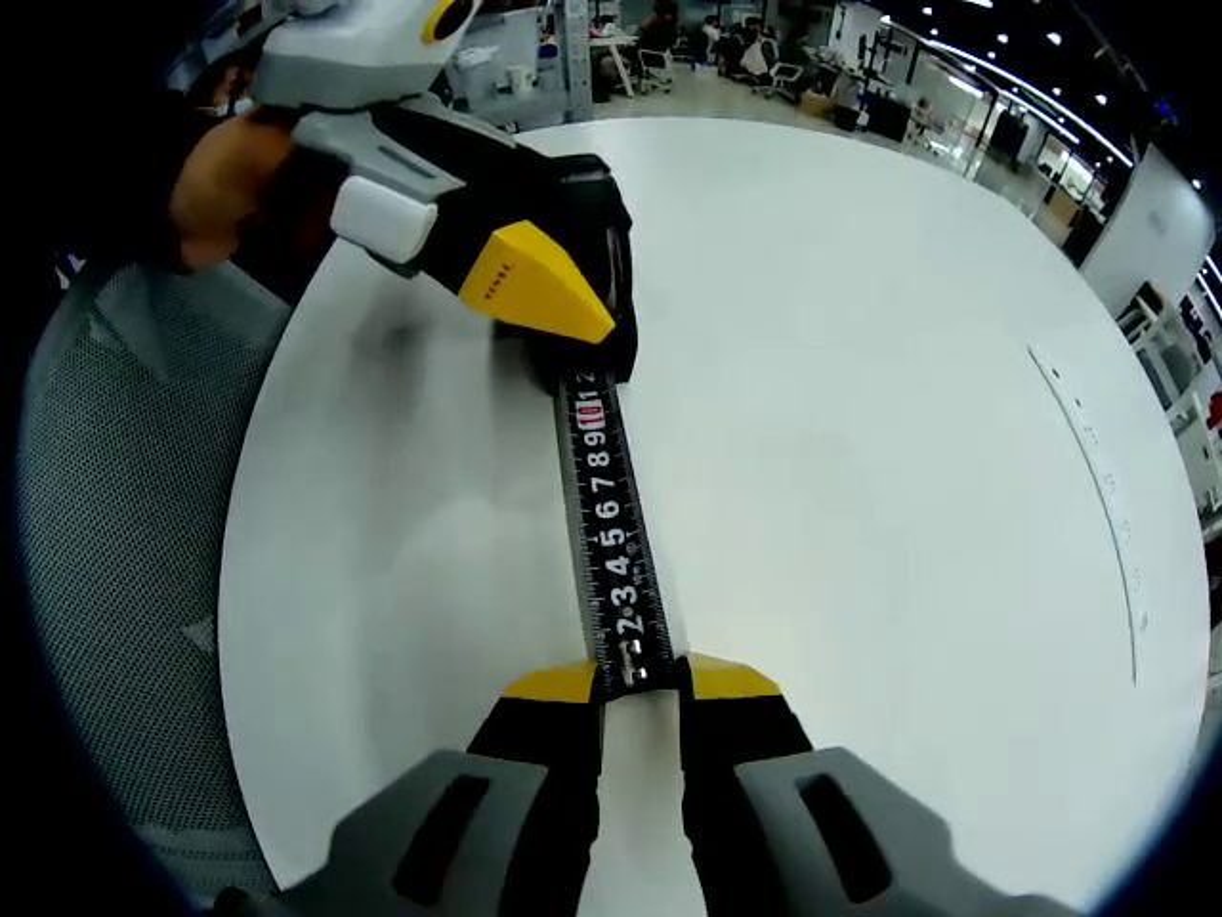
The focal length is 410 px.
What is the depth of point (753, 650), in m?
0.127
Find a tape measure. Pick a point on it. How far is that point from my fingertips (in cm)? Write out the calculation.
Where the fingertips would meet: at (638, 655), depth: about 12.5 cm
Tape measure: at (617, 577), depth: about 12.4 cm
Forward = object depth - fingertip depth = 12.4 - 12.5 = -0.1 cm
Right of the fingertips: about -0.7 cm
Down from the fingertips: about -2.8 cm
Straight-line distance = sqrt(forward^2 + right^2 + down^2) = sqrt((-0.1)^2 + (-0.7)^2 + (-2.8)^2) = 2.9 cm
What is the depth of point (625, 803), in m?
0.103
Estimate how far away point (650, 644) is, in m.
0.115
